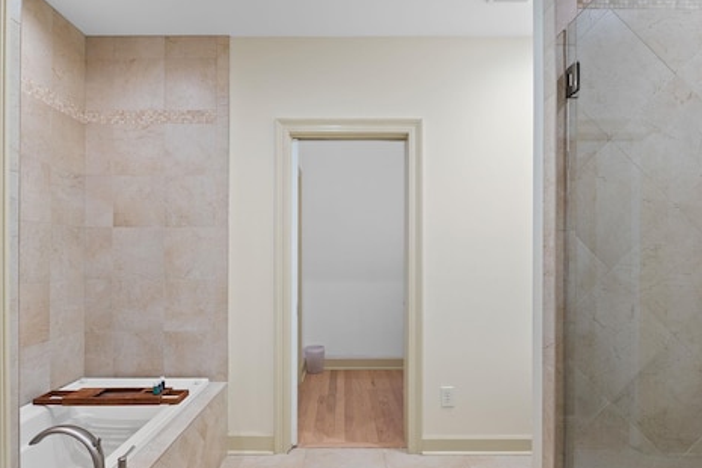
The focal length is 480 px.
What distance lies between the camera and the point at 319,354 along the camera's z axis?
16.3 ft

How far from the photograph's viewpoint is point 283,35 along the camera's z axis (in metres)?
3.01

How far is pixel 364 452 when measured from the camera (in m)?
2.92

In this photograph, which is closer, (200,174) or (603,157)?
(603,157)

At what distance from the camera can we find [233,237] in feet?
9.72

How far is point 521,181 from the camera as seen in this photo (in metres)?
3.00

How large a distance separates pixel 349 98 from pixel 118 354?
214cm

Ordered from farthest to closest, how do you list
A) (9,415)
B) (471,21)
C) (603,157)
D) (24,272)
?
(471,21) → (24,272) → (603,157) → (9,415)

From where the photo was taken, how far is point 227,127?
299cm

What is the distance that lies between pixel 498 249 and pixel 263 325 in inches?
60.6

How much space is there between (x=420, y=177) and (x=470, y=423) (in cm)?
156

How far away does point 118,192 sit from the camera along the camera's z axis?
116 inches

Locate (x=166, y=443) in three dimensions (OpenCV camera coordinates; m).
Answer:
(-0.79, 0.89, 1.98)

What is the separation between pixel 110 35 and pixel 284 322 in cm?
208

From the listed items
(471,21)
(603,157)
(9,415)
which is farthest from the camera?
(471,21)

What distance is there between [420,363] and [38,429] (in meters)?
2.08

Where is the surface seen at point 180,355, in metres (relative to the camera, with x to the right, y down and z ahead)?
(-1.06, 0.76, 2.92)

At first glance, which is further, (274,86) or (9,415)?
(274,86)

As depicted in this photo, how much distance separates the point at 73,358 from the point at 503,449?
266 cm

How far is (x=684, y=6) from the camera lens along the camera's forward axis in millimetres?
1204

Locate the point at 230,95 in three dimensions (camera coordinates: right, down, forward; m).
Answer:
(-0.76, -0.86, 3.01)

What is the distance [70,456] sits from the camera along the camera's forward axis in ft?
7.33
